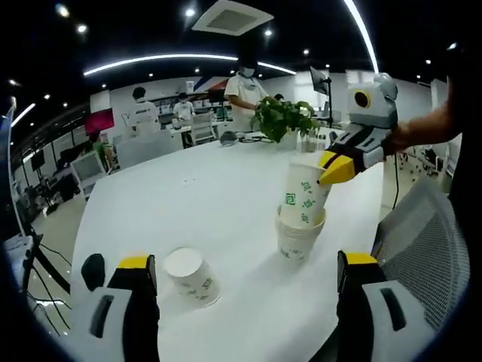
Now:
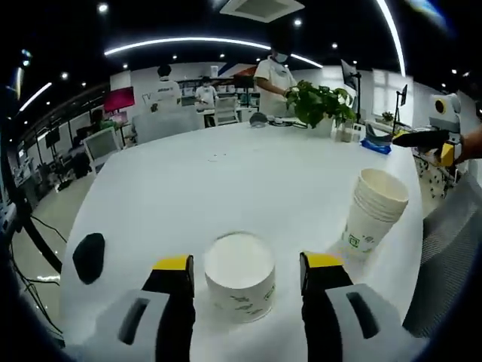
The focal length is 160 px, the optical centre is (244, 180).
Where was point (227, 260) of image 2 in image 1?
[178, 261]
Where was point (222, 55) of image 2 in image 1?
[197, 70]
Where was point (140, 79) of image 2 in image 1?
[119, 98]
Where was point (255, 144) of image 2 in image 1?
[222, 165]
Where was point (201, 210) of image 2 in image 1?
[174, 230]
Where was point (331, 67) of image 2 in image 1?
[304, 73]
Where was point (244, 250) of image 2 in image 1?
[188, 255]
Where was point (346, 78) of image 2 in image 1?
[316, 85]
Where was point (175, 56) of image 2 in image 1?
[151, 74]
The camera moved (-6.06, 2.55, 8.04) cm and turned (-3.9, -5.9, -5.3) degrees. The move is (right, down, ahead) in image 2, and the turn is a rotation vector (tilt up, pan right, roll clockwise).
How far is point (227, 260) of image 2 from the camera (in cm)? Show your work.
In image 1: (178, 261)
Lens distortion: too large to triangulate
Depth ≈ 10.2 cm
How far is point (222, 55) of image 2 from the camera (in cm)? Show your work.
In image 1: (197, 70)
Lens distortion: too large to triangulate
Depth ≈ 419.9 cm
